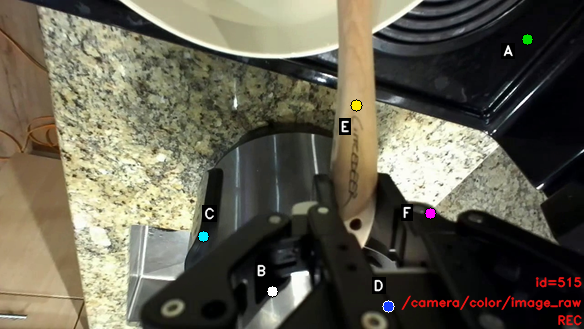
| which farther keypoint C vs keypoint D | keypoint C |
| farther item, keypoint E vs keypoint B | keypoint E |
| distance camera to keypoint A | 33 centimetres |
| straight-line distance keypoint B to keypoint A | 36 centimetres |
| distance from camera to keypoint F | 13 centimetres |
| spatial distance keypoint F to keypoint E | 6 centimetres |
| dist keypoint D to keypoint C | 31 centimetres |
